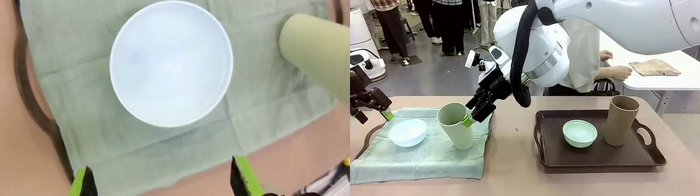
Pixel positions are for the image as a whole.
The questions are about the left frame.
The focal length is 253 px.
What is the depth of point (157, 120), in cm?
25.2
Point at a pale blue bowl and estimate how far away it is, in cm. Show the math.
Position in the image: (170, 63)
Edge pixels: (171, 0), (171, 127)
Size in pixels = 127 − 0 = 127 px
Physical size ≈ 12.8 cm
Distance = focal length × physical size / size in pixels = 253 × 12.8 / 127 = 25.5 cm
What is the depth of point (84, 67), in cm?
25.7
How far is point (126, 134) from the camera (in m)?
0.278
